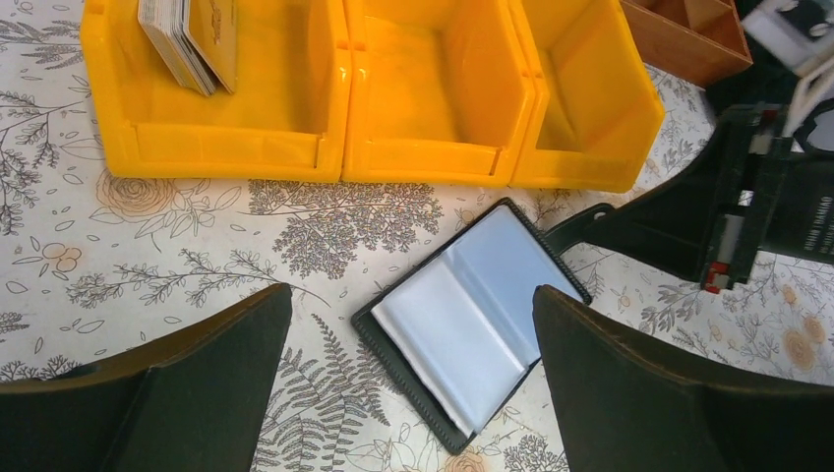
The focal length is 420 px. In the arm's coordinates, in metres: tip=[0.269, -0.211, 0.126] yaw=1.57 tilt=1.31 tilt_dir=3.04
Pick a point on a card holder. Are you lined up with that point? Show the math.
Card holder: at (375, 336)
Where the gripper would land if it went straight down: (344, 349)
Error right in the image ~ 0.017 m
Error up in the image ~ 0.007 m
Image right, in the arm's axes = (cos(yaw), sin(yaw)) = (cos(1.57), sin(1.57)) = (0.001, 1.000)
Image up, in the arm's axes = (-sin(yaw), cos(yaw)) = (-1.000, 0.001)
Move = error right * image right + error up * image up = 0.017 * (0.001, 1.000) + 0.007 * (-1.000, 0.001) = (-0.007, 0.017) m
Goal = tip + move = (0.269, -0.211) + (-0.007, 0.017) = (0.262, -0.194) m
Distance to move = sqrt((-0.007)**2 + 0.017**2) = 0.018 m
Lined up (within 0.02 m)? 0.018 < 0.02, so yes
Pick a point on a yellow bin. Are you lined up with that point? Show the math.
Yellow bin: at (262, 133)
Where the gripper would land if it went straight down: (344, 349)
Error right in the image ~ -0.064 m
Error up in the image ~ 0.106 m
Image right, in the arm's axes = (cos(yaw), sin(yaw)) = (cos(1.57), sin(1.57)) = (0.001, 1.000)
Image up, in the arm's axes = (-sin(yaw), cos(yaw)) = (-1.000, 0.001)
Move = error right * image right + error up * image up = -0.064 * (0.001, 1.000) + 0.106 * (-1.000, 0.001) = (-0.106, -0.064) m
Goal = tip + move = (0.269, -0.211) + (-0.106, -0.064) = (0.163, -0.275) m
Distance to move = sqrt((-0.106)**2 + (-0.064)**2) = 0.124 m
Lined up (within 0.02 m)? 0.124 >= 0.02, so no
